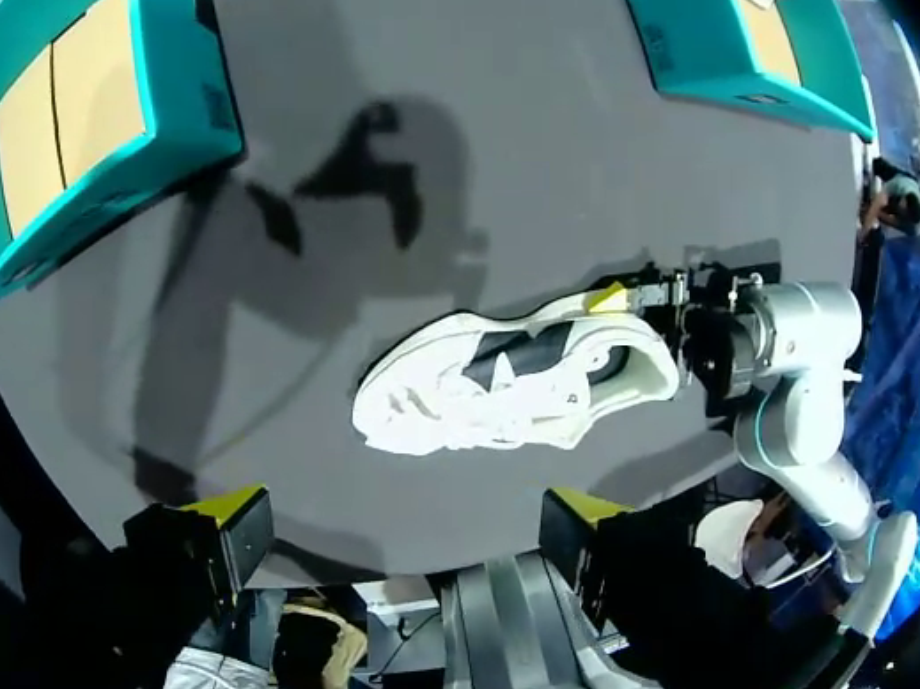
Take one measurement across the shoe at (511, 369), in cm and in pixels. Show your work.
Physical span ≈ 10.9 cm
Edges: (504, 321), (523, 444)
Apparent span = √((523 - 504)² + (444 - 321)²) = 124 px
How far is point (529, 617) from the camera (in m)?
0.65
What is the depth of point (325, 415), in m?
0.38
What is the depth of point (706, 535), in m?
1.29
